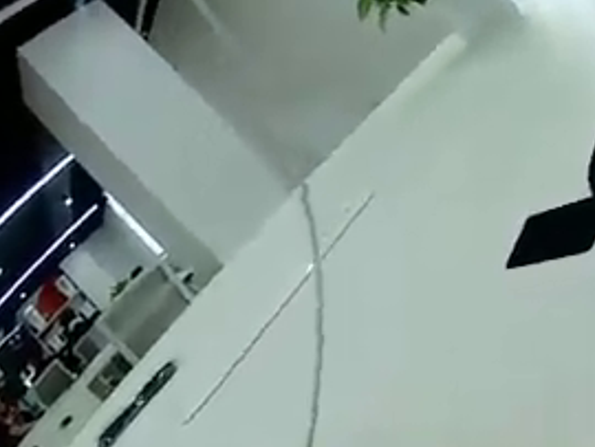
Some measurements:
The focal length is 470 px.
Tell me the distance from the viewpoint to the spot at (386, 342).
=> ~0.21 meters
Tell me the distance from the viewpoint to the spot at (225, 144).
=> ~2.95 meters
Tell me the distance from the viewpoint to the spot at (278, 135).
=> ~3.77 meters
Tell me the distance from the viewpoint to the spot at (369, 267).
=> ~0.31 meters
